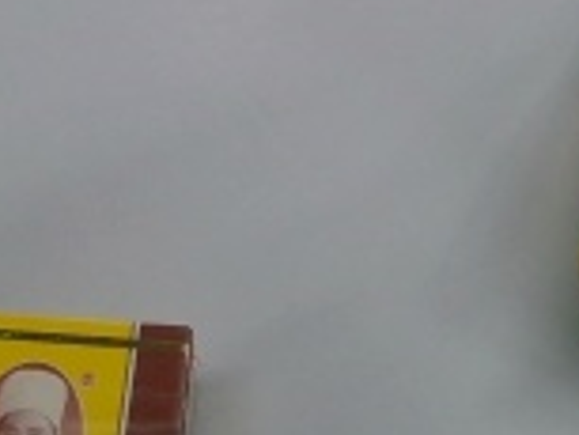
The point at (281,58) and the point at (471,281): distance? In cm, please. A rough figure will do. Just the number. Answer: 9
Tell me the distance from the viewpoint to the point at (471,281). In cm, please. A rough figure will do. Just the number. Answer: 20
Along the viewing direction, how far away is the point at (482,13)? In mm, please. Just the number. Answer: 263
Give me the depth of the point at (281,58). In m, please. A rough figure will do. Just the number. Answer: 0.25
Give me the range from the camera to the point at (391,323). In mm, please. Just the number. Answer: 195
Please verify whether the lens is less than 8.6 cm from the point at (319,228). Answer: No
